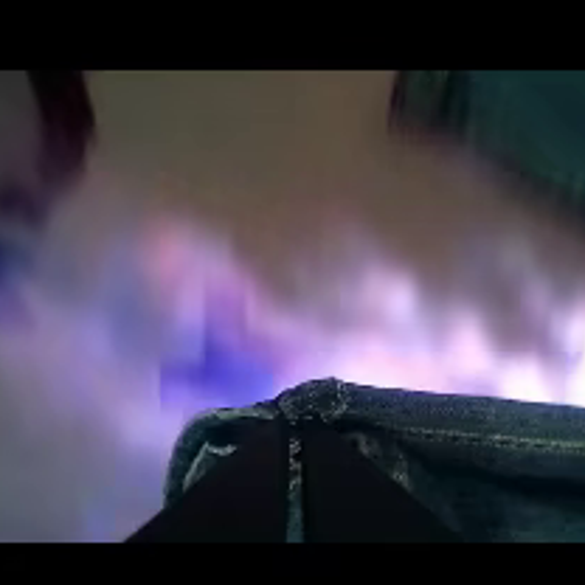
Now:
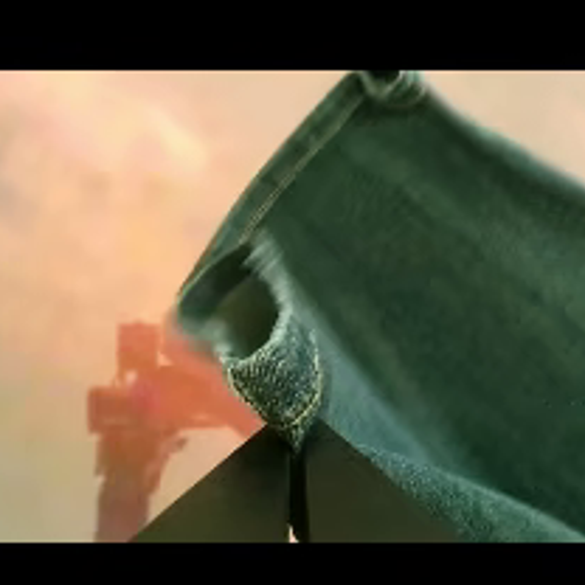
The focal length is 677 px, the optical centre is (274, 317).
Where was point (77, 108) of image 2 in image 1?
out of view
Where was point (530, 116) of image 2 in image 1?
out of view
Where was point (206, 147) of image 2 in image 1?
out of view
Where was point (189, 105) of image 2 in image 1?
out of view
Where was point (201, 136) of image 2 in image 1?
out of view
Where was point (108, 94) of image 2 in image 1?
out of view
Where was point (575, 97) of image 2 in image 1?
out of view
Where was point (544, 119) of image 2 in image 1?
out of view
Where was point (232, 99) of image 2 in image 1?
out of view
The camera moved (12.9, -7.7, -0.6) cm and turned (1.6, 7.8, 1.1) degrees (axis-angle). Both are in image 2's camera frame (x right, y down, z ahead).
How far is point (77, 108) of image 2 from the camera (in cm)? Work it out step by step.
Match in image 1: out of view, so can't triangulate
Depth by eye ≈ 38.6 cm
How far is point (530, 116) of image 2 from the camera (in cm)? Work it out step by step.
Match in image 1: out of view, so can't triangulate
Depth by eye ≈ 43.8 cm
